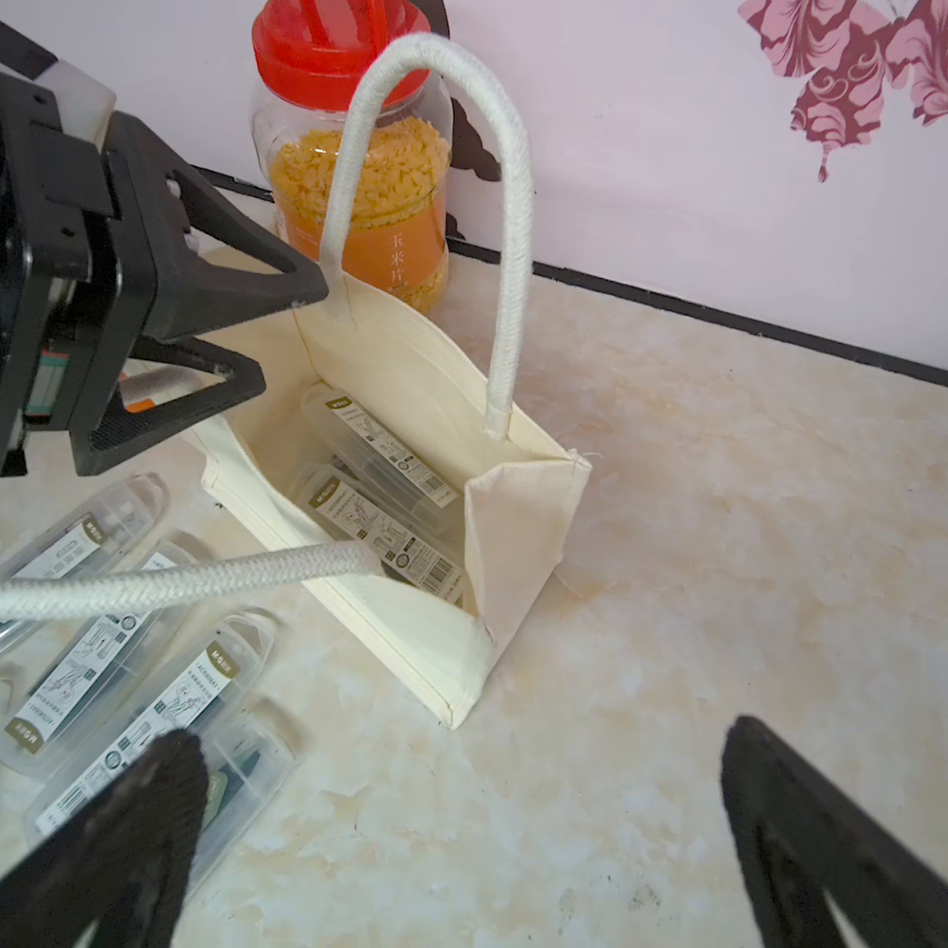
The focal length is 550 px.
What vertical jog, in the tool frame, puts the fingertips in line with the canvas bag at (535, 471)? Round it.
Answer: Down by 4 cm
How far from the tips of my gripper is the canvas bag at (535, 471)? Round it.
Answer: 17 cm
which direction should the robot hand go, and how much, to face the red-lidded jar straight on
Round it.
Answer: Left by 8 cm and up by 15 cm
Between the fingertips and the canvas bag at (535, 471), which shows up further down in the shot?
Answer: The fingertips
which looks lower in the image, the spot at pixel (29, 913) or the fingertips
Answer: The spot at pixel (29, 913)
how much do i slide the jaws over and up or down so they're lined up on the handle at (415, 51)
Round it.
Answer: Left by 2 cm and up by 12 cm
